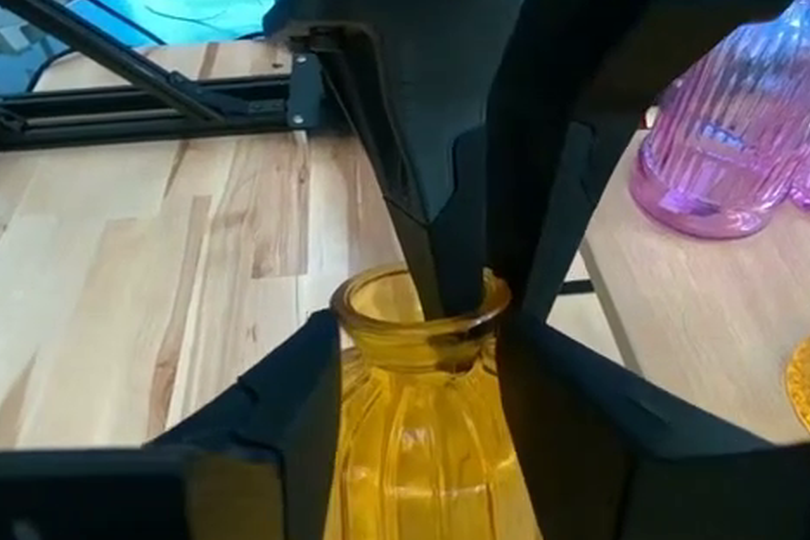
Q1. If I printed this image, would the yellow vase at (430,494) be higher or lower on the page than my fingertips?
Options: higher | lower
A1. lower

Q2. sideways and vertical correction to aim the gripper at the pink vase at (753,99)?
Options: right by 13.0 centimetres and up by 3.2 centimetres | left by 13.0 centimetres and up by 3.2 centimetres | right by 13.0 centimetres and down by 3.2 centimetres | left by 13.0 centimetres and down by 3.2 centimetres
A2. right by 13.0 centimetres and up by 3.2 centimetres

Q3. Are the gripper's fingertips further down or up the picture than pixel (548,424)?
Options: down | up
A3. up

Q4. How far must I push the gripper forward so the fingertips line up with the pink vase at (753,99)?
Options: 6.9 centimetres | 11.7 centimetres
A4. 11.7 centimetres

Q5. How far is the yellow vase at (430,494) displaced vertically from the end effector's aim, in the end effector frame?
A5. Down by 1.8 centimetres.

